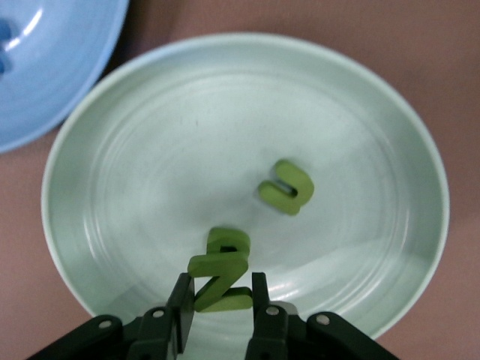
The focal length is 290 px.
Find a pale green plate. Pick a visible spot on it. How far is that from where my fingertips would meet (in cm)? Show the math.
Where the fingertips would meet: pixel (222, 286), depth ≈ 16.4 cm
Pale green plate: pixel (135, 134), depth ≈ 14.1 cm
Forward = object depth − fingertip depth = 14.1 − 16.4 = -2.3 cm
Right of the fingertips ≈ -4.1 cm
Down from the fingertips ≈ -8.2 cm
Total distance = √(forward² + right² + down²) = √((-2.3)² + (-4.1)² + (-8.2)²) = 9.5 cm
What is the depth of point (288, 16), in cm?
12.7
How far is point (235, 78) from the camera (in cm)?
12.5
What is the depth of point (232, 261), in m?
0.144
